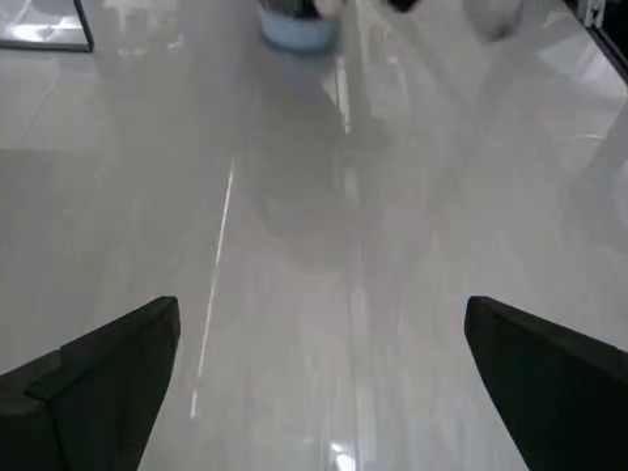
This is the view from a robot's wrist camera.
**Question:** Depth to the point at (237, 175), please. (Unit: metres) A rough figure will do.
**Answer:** 0.31 m.

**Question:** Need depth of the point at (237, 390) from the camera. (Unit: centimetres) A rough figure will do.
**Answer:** 22 cm.

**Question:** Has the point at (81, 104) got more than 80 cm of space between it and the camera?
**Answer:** No.

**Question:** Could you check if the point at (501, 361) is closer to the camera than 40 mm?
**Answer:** No.

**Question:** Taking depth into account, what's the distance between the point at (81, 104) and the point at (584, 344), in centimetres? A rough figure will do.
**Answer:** 38 cm.

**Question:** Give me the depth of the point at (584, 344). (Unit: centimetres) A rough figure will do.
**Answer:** 8 cm.

